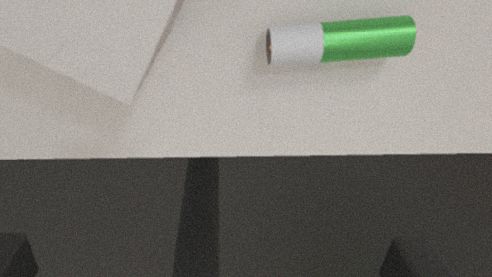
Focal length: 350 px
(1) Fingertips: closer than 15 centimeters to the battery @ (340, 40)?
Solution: Yes
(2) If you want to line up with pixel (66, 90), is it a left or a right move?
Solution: From what I can see, left.
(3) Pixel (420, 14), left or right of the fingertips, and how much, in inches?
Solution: From here, 3.1 inches to the right.
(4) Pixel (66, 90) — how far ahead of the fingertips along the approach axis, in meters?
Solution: I'd say 0.065 meters.
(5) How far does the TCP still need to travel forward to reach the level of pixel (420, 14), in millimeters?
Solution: 65 millimeters in the pointing direction.
